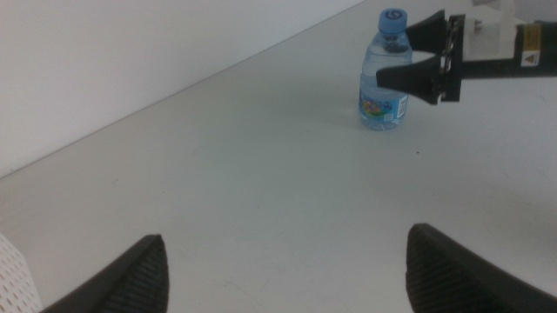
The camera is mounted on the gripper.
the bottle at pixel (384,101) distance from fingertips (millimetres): 423
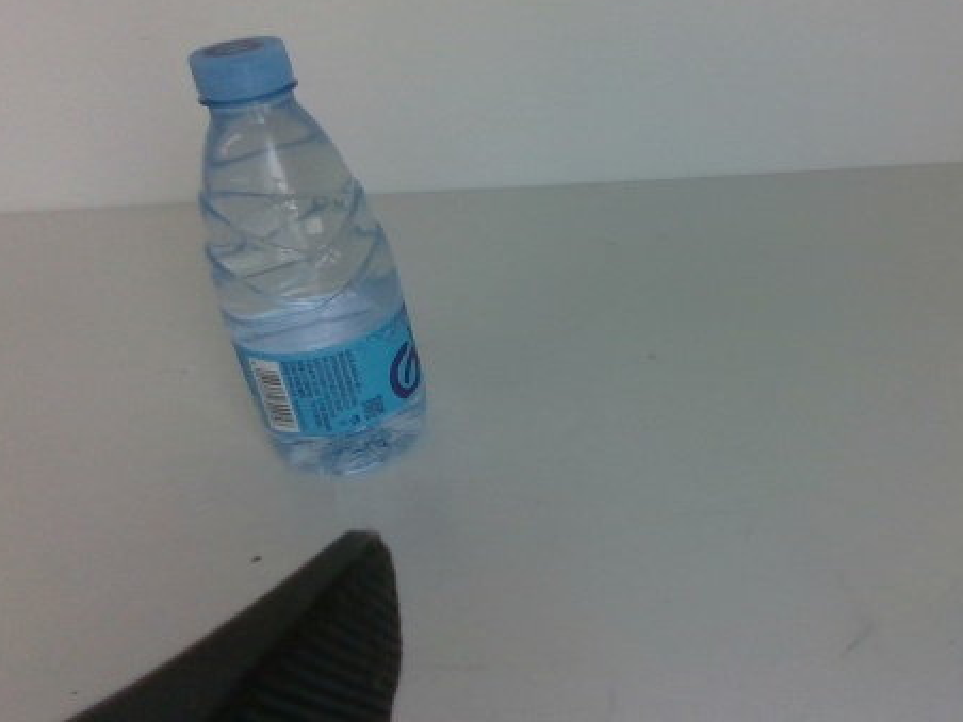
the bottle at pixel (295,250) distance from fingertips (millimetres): 260
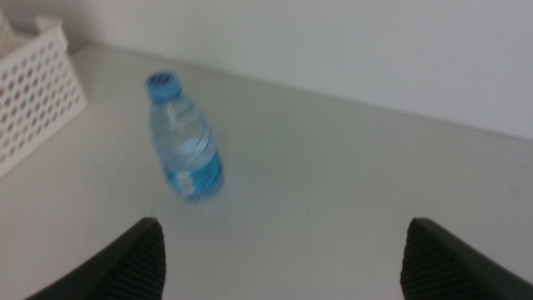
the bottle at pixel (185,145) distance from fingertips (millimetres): 317
